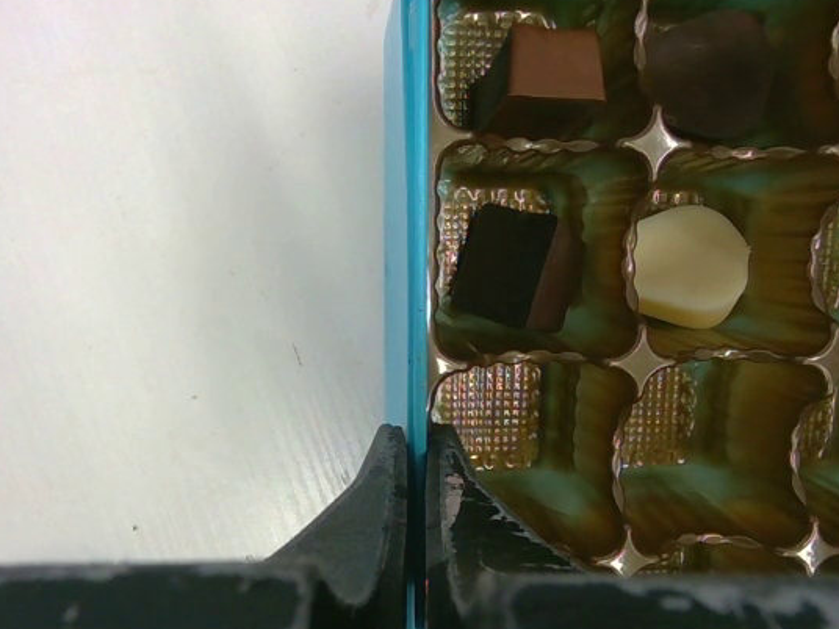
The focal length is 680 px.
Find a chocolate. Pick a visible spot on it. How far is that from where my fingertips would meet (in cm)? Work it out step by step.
Where the fingertips would meet: at (421, 438), depth: about 14.9 cm
Chocolate: at (518, 262), depth: about 17.6 cm
Forward = object depth - fingertip depth = 17.6 - 14.9 = 2.7 cm
Right of the fingertips: about 2.5 cm
Down from the fingertips: about -4.2 cm
Total distance = sqrt(forward^2 + right^2 + down^2) = sqrt(2.7^2 + 2.5^2 + (-4.2)^2) = 5.6 cm
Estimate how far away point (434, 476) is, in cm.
11.0
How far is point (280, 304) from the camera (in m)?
0.230
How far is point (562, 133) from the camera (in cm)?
17.8
